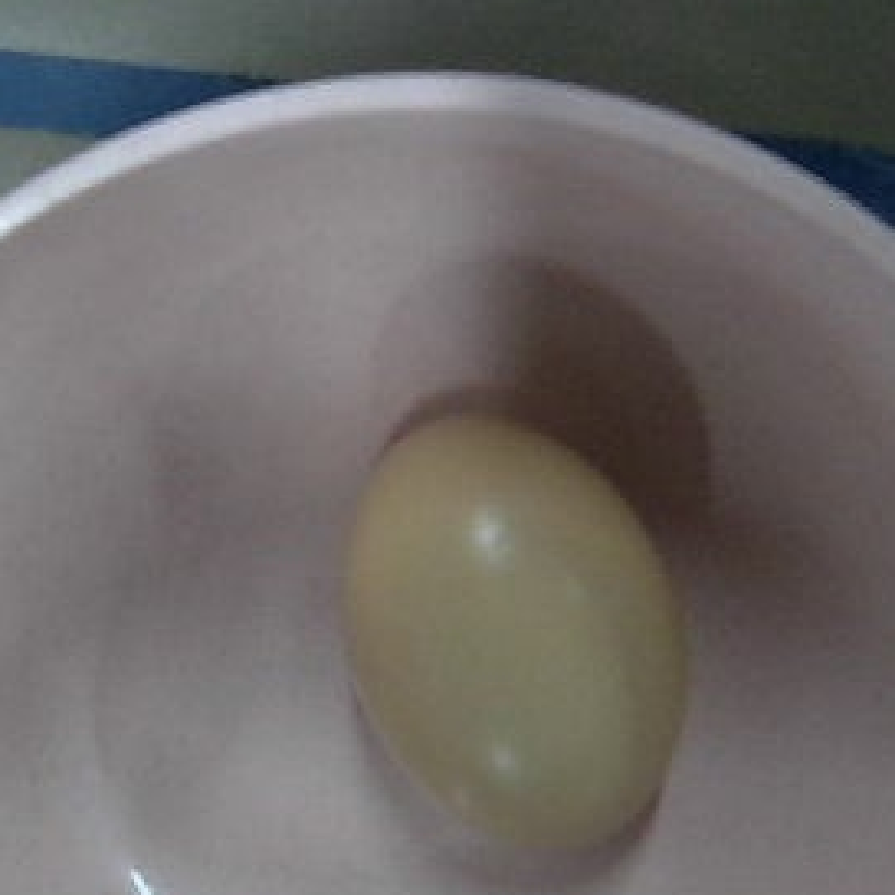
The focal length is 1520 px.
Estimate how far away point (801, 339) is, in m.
0.153
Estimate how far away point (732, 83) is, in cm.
18.4
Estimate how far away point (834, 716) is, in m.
0.180
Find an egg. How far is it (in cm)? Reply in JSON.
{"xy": [519, 650], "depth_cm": 17.0}
